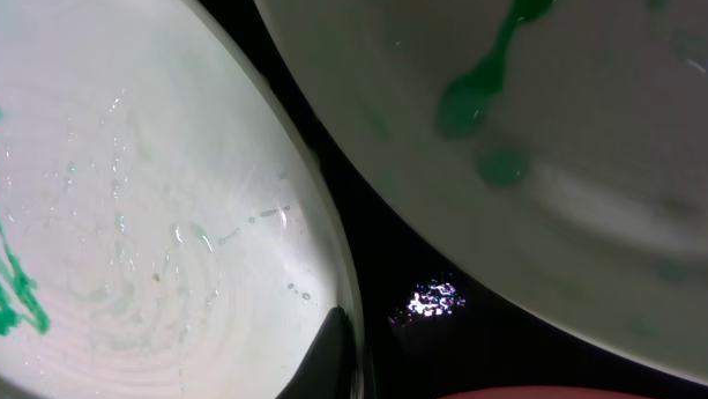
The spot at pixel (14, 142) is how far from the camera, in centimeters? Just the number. 9.8
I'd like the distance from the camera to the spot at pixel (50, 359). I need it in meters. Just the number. 0.128
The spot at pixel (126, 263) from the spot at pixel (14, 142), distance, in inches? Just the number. 1.7
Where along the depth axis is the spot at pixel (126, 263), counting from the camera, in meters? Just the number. 0.106
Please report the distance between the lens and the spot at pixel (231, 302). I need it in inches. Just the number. 4.1
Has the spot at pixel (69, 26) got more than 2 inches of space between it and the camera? Yes
